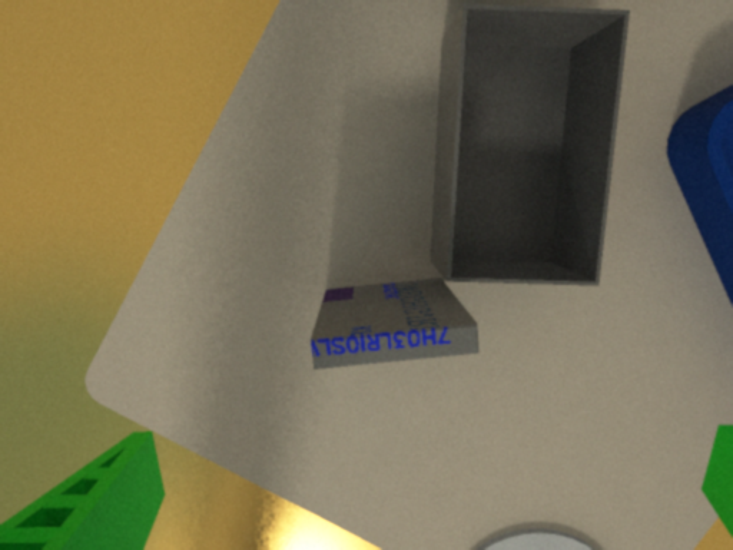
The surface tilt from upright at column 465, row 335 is 90 deg.
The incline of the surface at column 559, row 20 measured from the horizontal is 90 deg.
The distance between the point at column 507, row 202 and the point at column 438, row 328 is 9.7 cm.
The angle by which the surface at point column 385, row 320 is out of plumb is 0 deg.
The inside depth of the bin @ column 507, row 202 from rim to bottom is 4.8 cm.
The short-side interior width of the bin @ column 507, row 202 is 5.5 cm.
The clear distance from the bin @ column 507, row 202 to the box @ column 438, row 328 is 0.8 cm.
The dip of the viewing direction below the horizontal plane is 80 deg.
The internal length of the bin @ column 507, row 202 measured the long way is 9.5 cm.
